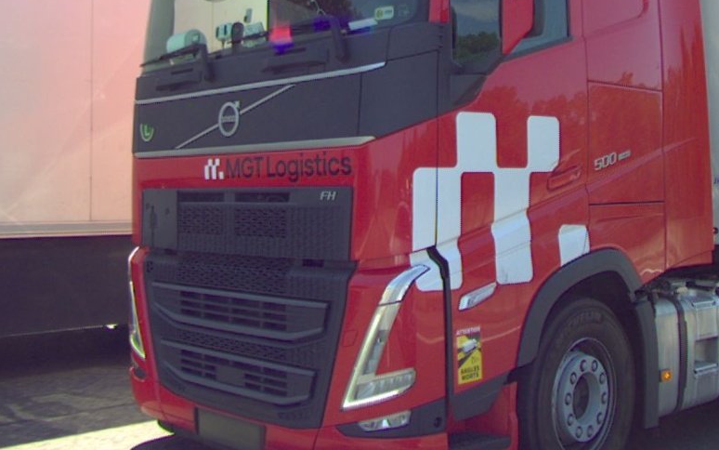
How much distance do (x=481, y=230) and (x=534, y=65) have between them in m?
0.76

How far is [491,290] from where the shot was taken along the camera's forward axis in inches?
167

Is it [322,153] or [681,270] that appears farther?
[681,270]

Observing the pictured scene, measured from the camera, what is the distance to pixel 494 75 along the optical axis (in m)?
4.28

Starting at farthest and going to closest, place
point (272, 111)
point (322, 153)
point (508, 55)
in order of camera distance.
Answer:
point (272, 111) → point (322, 153) → point (508, 55)

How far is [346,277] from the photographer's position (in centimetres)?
470

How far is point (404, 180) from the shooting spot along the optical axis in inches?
173

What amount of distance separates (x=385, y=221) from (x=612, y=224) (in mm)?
1249

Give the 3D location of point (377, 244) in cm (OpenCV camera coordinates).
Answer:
(9, 9, 455)

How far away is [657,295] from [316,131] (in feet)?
7.22

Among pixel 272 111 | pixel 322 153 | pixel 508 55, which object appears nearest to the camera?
pixel 508 55

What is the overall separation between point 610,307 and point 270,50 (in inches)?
91.4

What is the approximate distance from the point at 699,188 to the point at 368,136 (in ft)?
7.35

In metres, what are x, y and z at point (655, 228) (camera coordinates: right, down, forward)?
(1.61, 0.01, 5.21)

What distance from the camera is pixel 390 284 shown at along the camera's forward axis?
14.7 feet

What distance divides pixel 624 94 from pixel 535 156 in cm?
82

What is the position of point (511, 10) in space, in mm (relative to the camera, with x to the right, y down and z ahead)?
(764, -1045, 4714)

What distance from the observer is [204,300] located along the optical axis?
18.7ft

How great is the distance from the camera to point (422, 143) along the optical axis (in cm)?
432

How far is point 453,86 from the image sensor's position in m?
4.24

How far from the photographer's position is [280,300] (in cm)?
514

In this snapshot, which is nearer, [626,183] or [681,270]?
[626,183]
